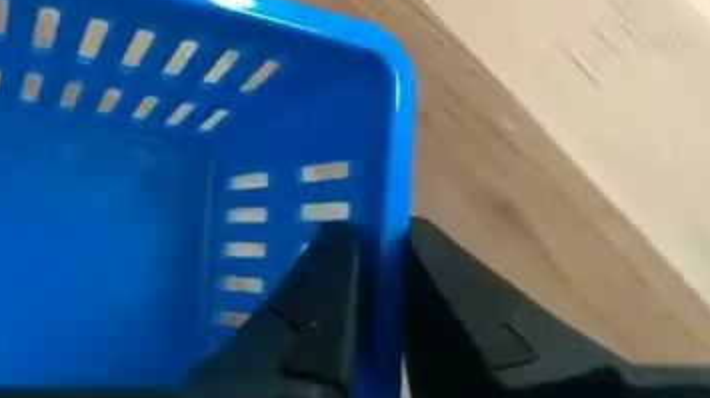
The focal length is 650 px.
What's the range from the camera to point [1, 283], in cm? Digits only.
13.3
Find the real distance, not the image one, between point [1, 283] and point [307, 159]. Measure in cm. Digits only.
7.1
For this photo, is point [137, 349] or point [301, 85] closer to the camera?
point [301, 85]
